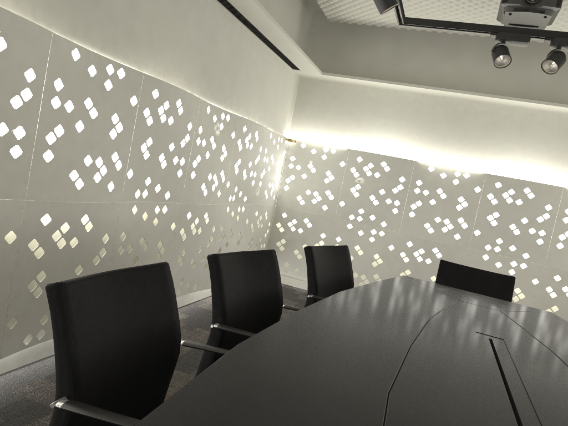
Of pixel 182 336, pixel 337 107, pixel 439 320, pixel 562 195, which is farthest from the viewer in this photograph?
pixel 337 107

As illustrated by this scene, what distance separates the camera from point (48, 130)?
1.95 meters

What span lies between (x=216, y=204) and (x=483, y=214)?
227cm

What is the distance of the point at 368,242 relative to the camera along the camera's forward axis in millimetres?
4482

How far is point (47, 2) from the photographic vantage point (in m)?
1.89

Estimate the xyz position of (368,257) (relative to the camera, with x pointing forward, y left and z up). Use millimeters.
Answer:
(4476, -765, -406)

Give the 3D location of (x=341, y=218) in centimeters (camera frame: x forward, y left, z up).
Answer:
(455, -54, -5)

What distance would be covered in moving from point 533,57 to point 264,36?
2.32 metres

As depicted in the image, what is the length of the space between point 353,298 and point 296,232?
285 cm

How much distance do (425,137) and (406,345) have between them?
11.1 ft

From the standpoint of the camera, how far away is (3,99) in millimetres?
1726

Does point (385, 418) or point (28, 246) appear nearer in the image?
point (385, 418)

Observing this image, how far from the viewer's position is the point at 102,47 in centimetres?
221

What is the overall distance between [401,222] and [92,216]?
9.36 feet

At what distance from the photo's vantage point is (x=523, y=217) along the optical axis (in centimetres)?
407

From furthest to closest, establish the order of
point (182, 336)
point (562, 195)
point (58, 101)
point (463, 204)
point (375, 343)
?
point (463, 204) → point (562, 195) → point (182, 336) → point (58, 101) → point (375, 343)

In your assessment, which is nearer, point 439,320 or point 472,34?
point 439,320

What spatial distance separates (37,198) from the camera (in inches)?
77.2

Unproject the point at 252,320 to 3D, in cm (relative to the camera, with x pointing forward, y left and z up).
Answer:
(179, 11, -39)

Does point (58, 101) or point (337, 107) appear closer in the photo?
point (58, 101)

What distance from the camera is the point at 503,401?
1.10 m

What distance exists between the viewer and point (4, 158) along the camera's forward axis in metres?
1.79

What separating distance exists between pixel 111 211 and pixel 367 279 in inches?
111
